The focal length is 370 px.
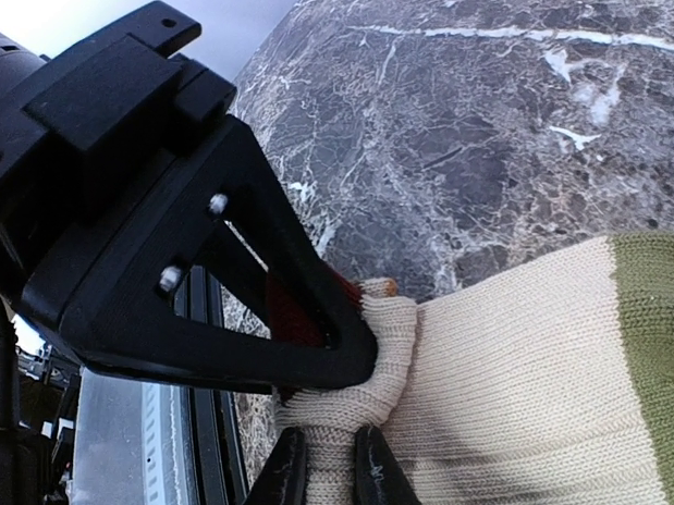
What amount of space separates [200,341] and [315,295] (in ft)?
0.114

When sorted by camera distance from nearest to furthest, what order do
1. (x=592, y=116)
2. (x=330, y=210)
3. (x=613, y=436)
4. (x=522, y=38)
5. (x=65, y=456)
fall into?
1. (x=613, y=436)
2. (x=592, y=116)
3. (x=522, y=38)
4. (x=330, y=210)
5. (x=65, y=456)

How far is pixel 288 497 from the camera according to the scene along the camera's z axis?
61 millimetres

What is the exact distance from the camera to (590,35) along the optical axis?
0.321 ft

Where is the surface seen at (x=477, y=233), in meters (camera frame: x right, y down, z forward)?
(0.043, -0.006, 0.109)

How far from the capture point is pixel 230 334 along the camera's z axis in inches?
2.99

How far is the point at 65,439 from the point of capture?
460 mm

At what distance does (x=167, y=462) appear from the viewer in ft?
0.616

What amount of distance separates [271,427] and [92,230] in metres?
0.113

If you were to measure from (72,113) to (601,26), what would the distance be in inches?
6.26

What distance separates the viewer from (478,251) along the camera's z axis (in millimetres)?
107

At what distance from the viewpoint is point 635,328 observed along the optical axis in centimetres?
6.4

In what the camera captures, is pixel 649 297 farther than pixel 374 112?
No

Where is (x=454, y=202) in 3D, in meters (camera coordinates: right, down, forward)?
(0.039, -0.017, 0.120)

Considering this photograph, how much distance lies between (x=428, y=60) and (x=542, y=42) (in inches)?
2.41

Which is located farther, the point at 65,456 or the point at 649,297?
the point at 65,456

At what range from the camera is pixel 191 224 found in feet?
0.244

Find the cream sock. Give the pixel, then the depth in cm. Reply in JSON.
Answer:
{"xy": [516, 374], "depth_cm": 8.2}
